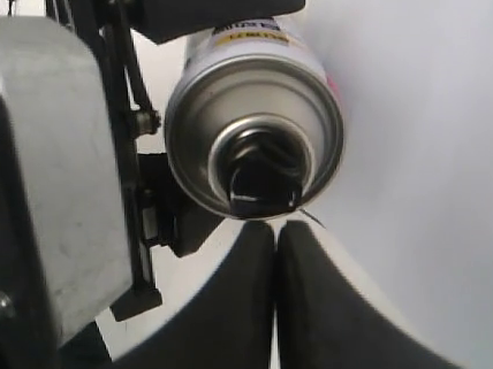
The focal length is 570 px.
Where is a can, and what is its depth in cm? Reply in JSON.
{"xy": [253, 130], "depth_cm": 14.9}
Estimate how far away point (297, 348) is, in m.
0.070
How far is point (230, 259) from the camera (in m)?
0.097
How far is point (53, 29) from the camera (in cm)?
11.7
